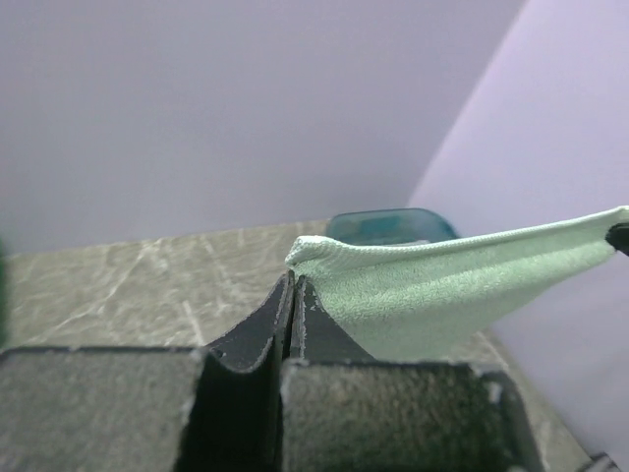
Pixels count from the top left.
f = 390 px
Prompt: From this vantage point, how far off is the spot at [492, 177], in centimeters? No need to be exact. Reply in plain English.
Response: The distance from the camera to the spot at [492, 177] is 88 cm.

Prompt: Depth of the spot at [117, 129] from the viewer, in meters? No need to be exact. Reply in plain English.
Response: The spot at [117, 129] lies at roughly 0.61 m from the camera.

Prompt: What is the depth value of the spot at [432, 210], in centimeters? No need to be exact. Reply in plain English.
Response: The spot at [432, 210] appears at a camera distance of 105 cm.

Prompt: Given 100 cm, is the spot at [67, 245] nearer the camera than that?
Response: yes

